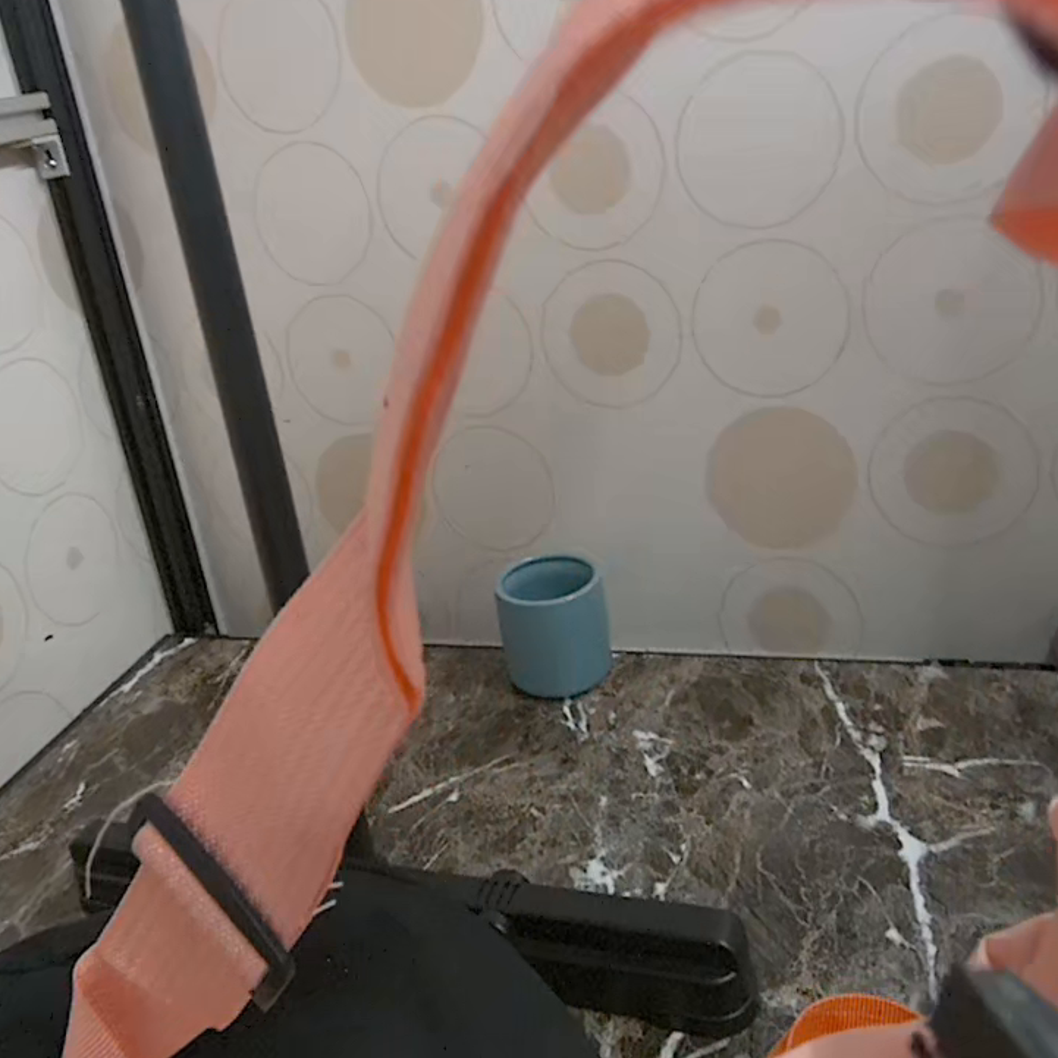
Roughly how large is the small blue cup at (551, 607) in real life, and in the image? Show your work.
Physical size ≈ 9.5 cm
Edges: (544, 557), (565, 699)
Size in the image = √((565 − 544)² + (699 − 557)²) = 144 px
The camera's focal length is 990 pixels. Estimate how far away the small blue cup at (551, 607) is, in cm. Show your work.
Depth = focal length × physical size ÷ size in the image = 990 × 9.5 ÷ 144 = 65.3 cm
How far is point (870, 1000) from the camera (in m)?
0.43
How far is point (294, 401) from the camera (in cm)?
84.8
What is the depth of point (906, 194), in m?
0.62
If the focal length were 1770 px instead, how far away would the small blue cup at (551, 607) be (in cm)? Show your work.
Depth = focal length × physical size ÷ size in the image = 1770 × 9.5 ÷ 144 = 116.8 cm
